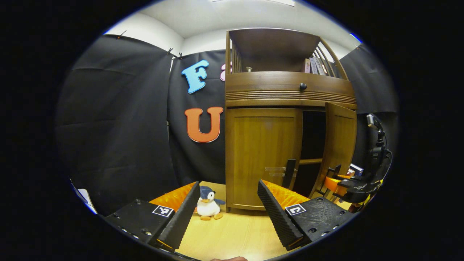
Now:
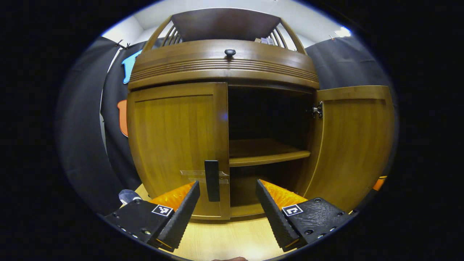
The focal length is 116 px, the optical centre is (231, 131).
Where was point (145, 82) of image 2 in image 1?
[243, 103]
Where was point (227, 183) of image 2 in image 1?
[295, 176]
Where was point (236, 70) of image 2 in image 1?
[308, 100]
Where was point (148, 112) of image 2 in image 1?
[247, 126]
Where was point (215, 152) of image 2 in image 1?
[292, 156]
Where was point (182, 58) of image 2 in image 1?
[270, 87]
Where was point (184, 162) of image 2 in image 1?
[269, 162]
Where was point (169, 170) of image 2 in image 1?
[255, 168]
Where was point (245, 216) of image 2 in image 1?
hidden
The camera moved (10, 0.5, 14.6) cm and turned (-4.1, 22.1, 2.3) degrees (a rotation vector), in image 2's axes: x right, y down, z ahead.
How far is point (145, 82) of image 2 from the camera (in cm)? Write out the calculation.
Same point in image 1: (243, 103)
Lens distortion: too large to triangulate
Depth by eye ≈ 19.3 cm
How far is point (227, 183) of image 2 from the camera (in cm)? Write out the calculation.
Same point in image 1: (295, 176)
Lens distortion: too large to triangulate
Depth by eye ≈ 28.1 cm
